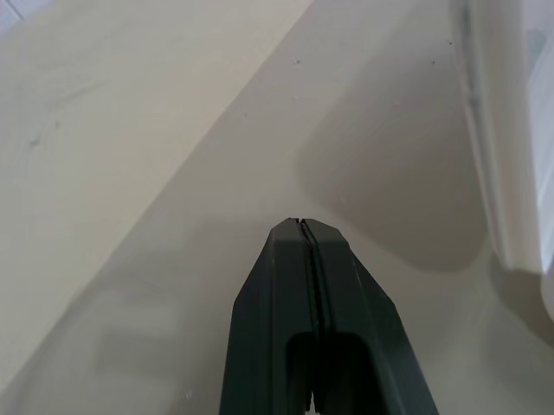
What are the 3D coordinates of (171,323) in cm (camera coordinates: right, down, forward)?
(-3.2, 3.5, 10.4)

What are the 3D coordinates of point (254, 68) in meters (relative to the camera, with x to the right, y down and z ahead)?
(-0.012, -0.076, 0.181)

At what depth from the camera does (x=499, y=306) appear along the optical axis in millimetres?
84

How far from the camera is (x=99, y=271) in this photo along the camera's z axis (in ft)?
0.409

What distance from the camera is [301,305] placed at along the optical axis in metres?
0.061

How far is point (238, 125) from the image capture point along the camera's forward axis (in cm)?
15.8

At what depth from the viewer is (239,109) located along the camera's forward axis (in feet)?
0.540

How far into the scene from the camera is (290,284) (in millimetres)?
65

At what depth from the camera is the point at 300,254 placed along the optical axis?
0.234 feet

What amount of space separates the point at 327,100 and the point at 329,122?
1.5cm

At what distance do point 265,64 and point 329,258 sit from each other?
5.63 inches

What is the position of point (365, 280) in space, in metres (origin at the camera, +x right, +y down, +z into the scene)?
(0.018, 0.014, 0.068)

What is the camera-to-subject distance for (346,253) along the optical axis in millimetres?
72

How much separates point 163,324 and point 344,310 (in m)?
0.067

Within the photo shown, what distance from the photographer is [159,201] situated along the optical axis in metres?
0.139
